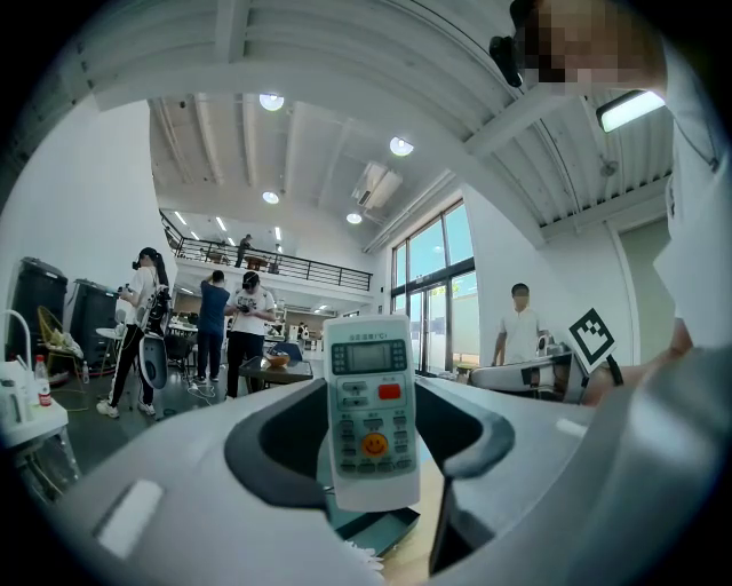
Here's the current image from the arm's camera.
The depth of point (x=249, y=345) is 164.8 cm.
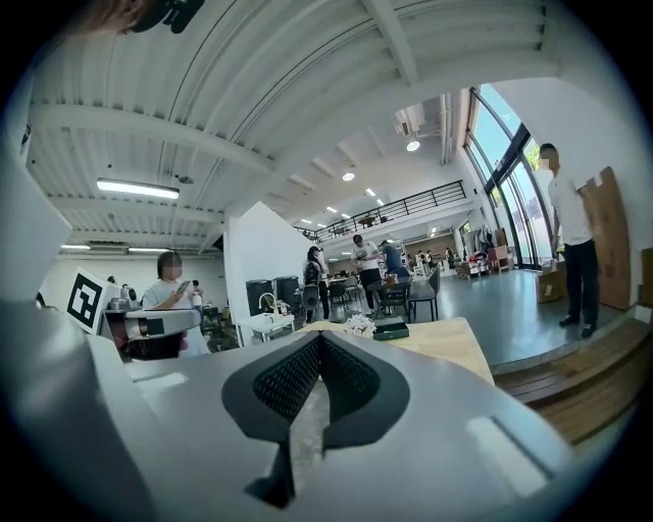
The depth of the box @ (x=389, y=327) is 102.3 cm.
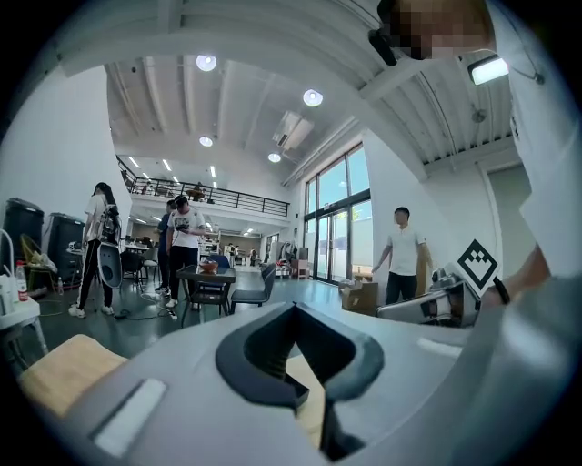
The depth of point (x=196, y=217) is 169.9 cm.
